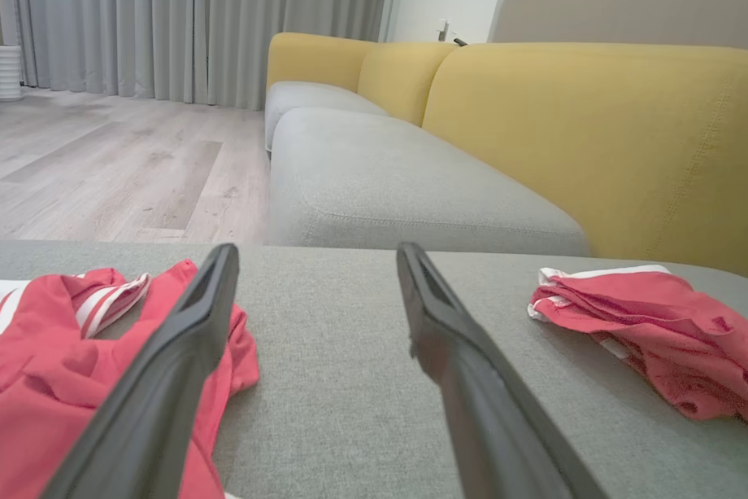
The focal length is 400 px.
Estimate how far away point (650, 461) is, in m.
0.215
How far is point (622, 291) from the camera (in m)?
0.291
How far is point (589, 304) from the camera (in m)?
0.291
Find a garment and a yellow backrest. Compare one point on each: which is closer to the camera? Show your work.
Garment: pixel (721, 371), depth ~ 22.5 cm
Yellow backrest: pixel (667, 137), depth ~ 64.4 cm
Compare the depths: 22.5 < 64.4
Closer: garment
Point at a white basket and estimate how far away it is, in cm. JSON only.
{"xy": [6, 54], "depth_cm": 247.3}
